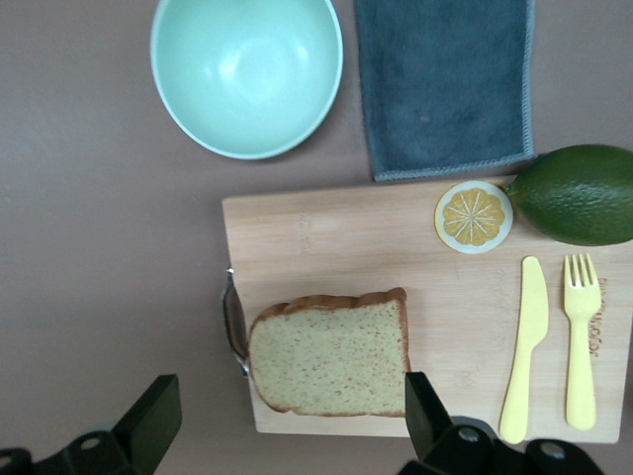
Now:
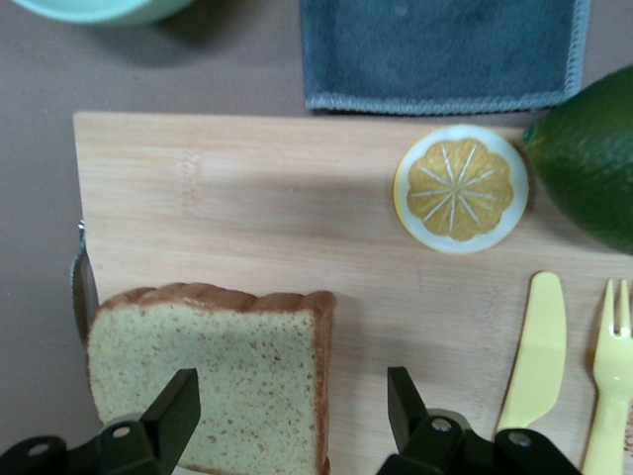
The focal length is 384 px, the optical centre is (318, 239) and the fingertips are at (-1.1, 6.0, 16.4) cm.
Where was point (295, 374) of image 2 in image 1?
[390, 340]
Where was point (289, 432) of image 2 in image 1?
[389, 378]
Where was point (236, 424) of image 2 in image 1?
[354, 379]
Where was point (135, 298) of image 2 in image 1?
[279, 311]
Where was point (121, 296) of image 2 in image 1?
[268, 311]
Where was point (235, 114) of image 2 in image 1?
[329, 187]
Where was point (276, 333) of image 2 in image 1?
[375, 317]
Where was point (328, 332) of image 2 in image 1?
[406, 311]
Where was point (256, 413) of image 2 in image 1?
[367, 369]
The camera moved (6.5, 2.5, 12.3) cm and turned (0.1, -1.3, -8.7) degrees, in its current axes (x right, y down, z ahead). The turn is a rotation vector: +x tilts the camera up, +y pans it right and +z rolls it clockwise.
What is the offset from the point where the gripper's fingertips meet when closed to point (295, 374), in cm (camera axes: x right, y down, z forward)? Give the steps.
Same point in image 1: (390, 340)
Lens distortion: small
Without the rotation = (390, 340) rotated by (-0.1, 1.3, 8.7) degrees = (383, 352)
Disparity in x = 383 - 295 = 88 px
Pixels from centre = 383 - 318 = 65 px
Depth = (focal length * move right - pixels from centre * move ahead) / disparity = (384 * 6.5 - 65 * 12.3) / 88 = (2496 - 799.5) / 88 = 1696.5 / 88 = 19.3 cm
Right of the camera = (x - centre x) * depth / focal length = (295 - 318) * 19.3 / 384 = -1.2 cm
Down from the camera = (y - centre y) * depth / focal length = (374 - 239) * 19.3 / 384 = 6.8 cm
From the fingertips = (right, down, depth) - fingertips = (-1.2, 6.8, 19.3) - (-1.1, 6.0, 16.4) = (-0.1, 0.8, 2.9) cm
If I closed now, would that point be between the fingertips? no
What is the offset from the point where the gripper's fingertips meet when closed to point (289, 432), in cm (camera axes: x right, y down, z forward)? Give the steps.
Same point in image 1: (389, 378)
Lens distortion: small
Without the rotation = (389, 378) rotated by (-0.1, 1.3, 8.7) degrees = (376, 389)
Disparity in x = 376 - 289 = 87 px
Pixels from centre = 376 - 318 = 58 px
Depth = (focal length * move right - pixels from centre * move ahead) / disparity = (384 * 6.5 - 58 * 12.3) / 87 = (2496 - 713.4) / 87 = 1782.6 / 87 = 20.5 cm
Right of the camera ≈ -1.6 cm
Down from the camera ≈ 10.4 cm
From the fingertips = (right, down, depth) - fingertips = (-1.6, 10.4, 20.5) - (-1.1, 6.0, 16.4) = (-0.5, 4.4, 4.1) cm
If I closed now, would that point be between the fingertips? no
